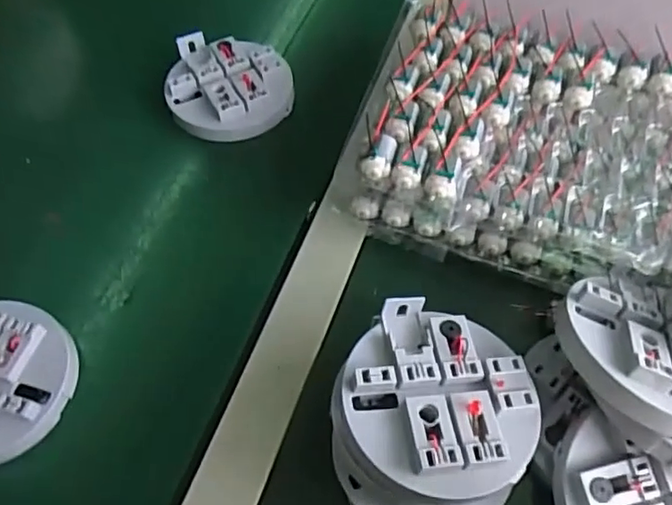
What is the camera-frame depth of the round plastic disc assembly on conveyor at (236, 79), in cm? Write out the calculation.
Edge pixels: (163, 88), (294, 88)
Actual size parallel to the image plane ≈ 10.9 cm
Size in pixels = 294 - 163 = 131 px
Focal length ≈ 560 px
Depth = focal length × actual size / size in pixels = 560 × 10.9 / 131 = 46.6 cm
